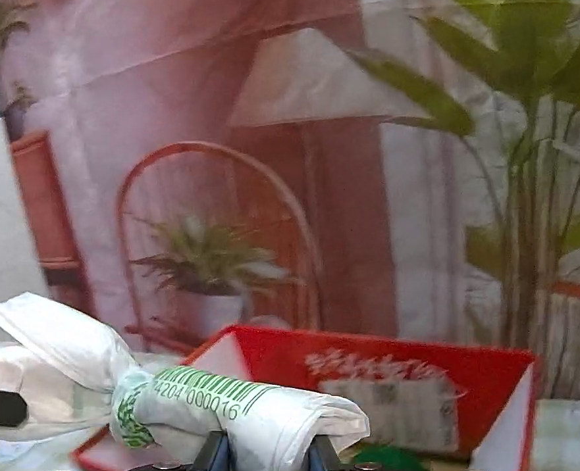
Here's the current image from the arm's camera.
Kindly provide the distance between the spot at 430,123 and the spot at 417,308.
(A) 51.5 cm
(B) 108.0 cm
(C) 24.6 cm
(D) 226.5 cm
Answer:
C
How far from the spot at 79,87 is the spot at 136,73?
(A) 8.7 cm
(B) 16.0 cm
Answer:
B
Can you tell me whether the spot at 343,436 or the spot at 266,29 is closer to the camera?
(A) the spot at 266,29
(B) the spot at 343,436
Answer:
B
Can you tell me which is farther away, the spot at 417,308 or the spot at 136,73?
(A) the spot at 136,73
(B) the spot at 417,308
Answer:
A
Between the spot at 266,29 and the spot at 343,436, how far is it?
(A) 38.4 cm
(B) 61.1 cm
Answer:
B
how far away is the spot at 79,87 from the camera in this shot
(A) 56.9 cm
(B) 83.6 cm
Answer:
B
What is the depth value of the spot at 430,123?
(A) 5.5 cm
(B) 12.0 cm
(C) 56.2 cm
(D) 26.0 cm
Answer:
C
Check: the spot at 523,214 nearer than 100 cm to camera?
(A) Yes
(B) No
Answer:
A
